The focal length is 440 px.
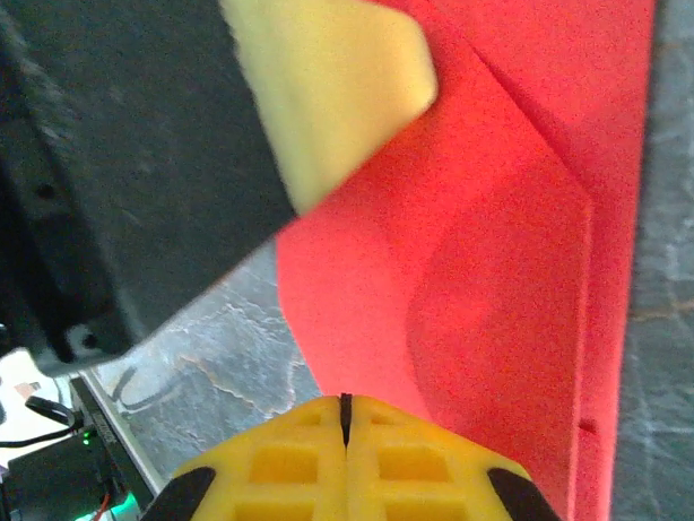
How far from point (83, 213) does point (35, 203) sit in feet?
0.038

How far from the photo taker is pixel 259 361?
0.158 m

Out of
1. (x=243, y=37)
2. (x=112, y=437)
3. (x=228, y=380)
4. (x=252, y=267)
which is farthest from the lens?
(x=112, y=437)

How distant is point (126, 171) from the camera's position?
0.063m

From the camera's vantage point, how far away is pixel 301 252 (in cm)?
12.7

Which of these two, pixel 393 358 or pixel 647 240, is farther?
pixel 393 358

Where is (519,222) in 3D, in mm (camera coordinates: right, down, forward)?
(30, -7, 76)

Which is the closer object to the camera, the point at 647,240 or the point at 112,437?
the point at 647,240

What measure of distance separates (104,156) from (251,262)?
8.8 cm

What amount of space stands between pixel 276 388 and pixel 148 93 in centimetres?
11.3

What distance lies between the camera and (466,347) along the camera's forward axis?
0.296 ft

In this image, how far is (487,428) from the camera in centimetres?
9.0

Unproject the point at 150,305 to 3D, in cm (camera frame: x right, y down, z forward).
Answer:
(-3.0, 0.7, 6.9)

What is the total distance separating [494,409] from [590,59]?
65 mm

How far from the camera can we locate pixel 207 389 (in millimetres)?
197

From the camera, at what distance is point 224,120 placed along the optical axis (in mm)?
62

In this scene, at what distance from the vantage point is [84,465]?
342mm

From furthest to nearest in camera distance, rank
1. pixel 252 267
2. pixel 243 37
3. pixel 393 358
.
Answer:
pixel 252 267
pixel 393 358
pixel 243 37

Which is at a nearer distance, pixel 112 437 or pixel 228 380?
pixel 228 380

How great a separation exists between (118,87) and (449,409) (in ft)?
0.282

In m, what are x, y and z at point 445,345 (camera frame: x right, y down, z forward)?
(0.021, 0.018, 0.094)

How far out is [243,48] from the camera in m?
0.060

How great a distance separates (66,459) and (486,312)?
0.380 meters
